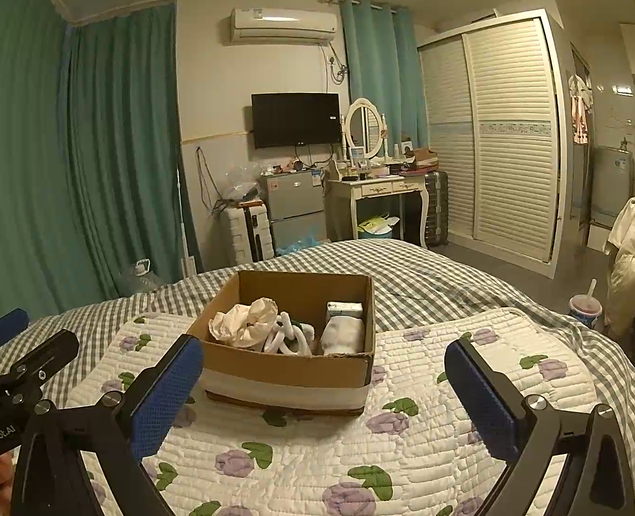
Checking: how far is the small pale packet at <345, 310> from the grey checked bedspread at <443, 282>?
about 9.5 in
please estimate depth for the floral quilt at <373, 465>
about 8.9 in
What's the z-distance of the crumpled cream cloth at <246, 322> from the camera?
about 14.3 in
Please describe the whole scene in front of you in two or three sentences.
You are looking across a bed in a bedroom, with an open cardboard box of pale items resting on a floral quilt between your gripper's jaws. Beyond the bed are a dressing table with an oval mirror, a small fridge, a suitcase and a wall-mounted screen. Green curtains hang on the left and toward the back, and a white louvered wardrobe stands on the right.
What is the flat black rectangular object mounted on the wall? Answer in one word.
Television
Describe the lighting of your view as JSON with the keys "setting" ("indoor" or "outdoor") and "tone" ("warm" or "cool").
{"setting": "indoor", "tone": "warm"}
